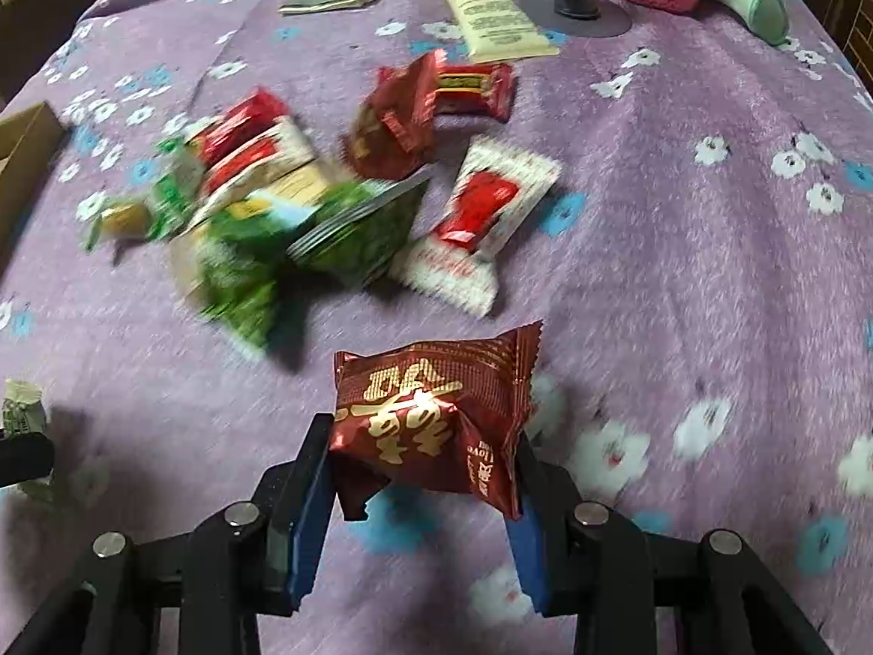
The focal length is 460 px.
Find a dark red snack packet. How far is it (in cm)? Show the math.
Location: (427, 413)
Edge pixels: (334, 421), (525, 420)
Span in pixels = √((525 - 334)² + (421 - 420)²) = 191 px
Real span ≈ 4.2 cm
Depth = focal length · real span / span in pixels = 460 · 4.2 / 191 = 10.1 cm
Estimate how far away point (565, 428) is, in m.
0.138
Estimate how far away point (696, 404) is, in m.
0.132
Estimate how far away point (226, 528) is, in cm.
7.1
